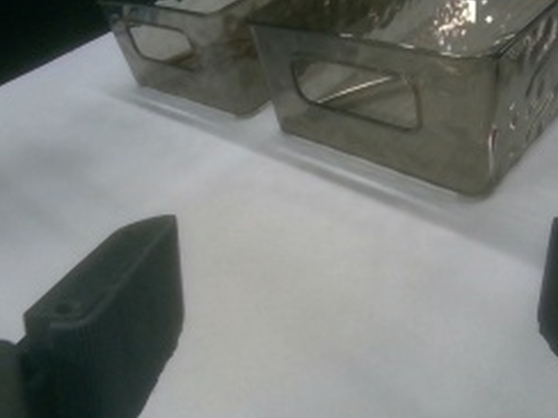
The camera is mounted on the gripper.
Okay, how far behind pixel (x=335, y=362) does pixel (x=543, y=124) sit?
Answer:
6.3 cm
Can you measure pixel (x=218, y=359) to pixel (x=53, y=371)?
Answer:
15.6 cm
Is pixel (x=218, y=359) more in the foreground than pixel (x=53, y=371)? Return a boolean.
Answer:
False
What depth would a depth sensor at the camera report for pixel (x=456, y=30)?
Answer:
38.4 cm
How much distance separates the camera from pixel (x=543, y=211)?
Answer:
22.9 cm
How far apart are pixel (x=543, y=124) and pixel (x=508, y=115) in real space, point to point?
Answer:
5.4 cm
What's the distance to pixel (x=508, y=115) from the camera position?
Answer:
22.4 cm
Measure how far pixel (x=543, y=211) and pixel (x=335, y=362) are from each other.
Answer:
12.4 cm
